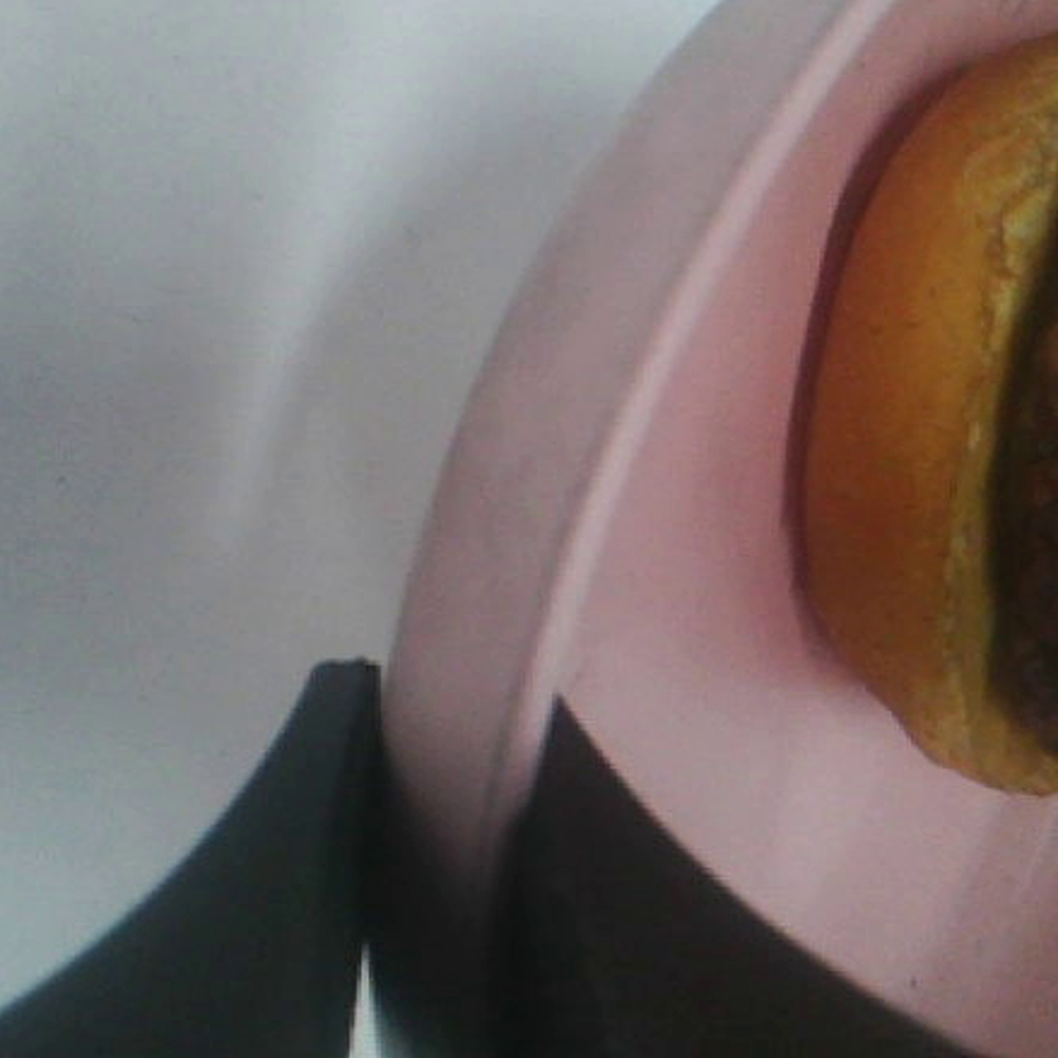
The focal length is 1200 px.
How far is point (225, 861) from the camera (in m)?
0.080
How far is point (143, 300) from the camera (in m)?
0.175
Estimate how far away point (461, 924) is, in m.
0.085
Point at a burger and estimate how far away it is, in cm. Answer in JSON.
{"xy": [996, 490], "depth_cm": 13.6}
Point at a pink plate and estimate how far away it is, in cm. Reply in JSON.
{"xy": [680, 647], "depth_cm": 13.5}
